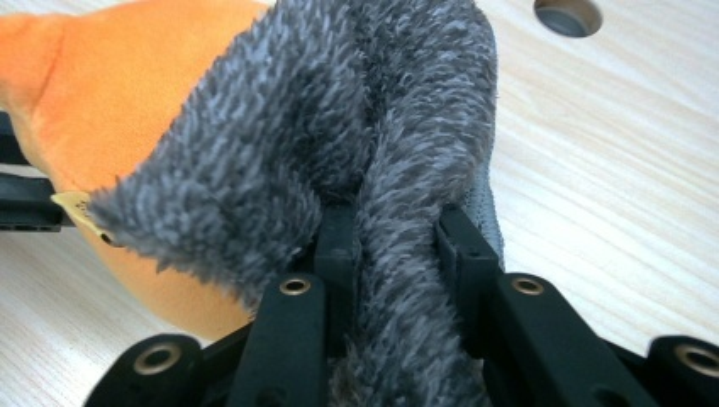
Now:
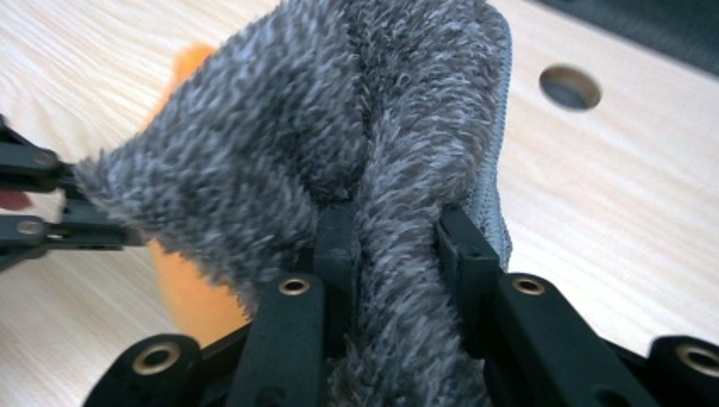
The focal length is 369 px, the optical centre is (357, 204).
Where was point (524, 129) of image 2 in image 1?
[517, 59]
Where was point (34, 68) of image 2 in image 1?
out of view
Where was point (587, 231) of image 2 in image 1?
[585, 164]
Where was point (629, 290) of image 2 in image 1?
[630, 224]
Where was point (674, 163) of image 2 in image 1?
[681, 90]
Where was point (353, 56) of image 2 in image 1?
moved
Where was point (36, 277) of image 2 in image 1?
out of view
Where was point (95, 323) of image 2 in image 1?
[48, 275]
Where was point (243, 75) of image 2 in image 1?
moved
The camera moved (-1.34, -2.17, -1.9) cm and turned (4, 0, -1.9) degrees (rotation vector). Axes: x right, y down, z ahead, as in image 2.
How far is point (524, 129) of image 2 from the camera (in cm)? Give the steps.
Same point in image 1: (517, 59)
Lens distortion: small
Without the rotation = (517, 59) rotated by (-4, 0, 1.9) degrees = (517, 93)
Parallax in y = 93 − 129 = -36 px
Pixels from centre = 93 − 204 = -111 px
Depth = (focal length × move down − pixels from centre × move ahead) / parallax = (369 × (-2.17) − (-111) × (-1.9)) / (-36) = (-800.73 − 210.9) / (-36) = -1011.63 / (-36) = 28.1 cm
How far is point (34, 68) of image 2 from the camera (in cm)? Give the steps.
Same point in image 1: out of view, so can't triangulate
Depth by eye ≈ 28.4 cm
